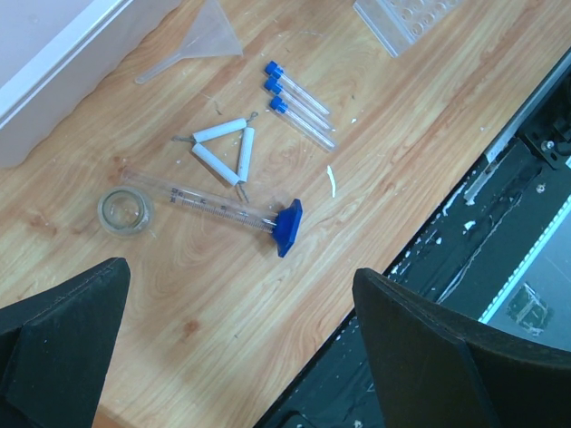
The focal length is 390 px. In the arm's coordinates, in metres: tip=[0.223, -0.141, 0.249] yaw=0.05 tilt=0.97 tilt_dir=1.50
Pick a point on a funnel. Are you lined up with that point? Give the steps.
Funnel: pixel (210, 41)
Where the gripper would land if lowered straight down: (197, 259)
Error right in the picture ≈ 0.005 m
Error up in the picture ≈ 0.215 m
Picture right, in the arm's axes = (cos(yaw), sin(yaw)) = (cos(0.05), sin(0.05)) = (0.999, 0.050)
Picture up, in the arm's axes = (-sin(yaw), cos(yaw)) = (-0.050, 0.999)
Move = error right * picture right + error up * picture up = 0.005 * (0.999, 0.050) + 0.215 * (-0.050, 0.999) = (-0.006, 0.215) m
Target = tip + move = (0.223, -0.141) + (-0.006, 0.215) = (0.217, 0.074) m
Length of the move = sqrt((-0.006)^2 + 0.215^2) = 0.215 m
Lined up (within 0.02 m)? 0.215 >= 0.02, so no
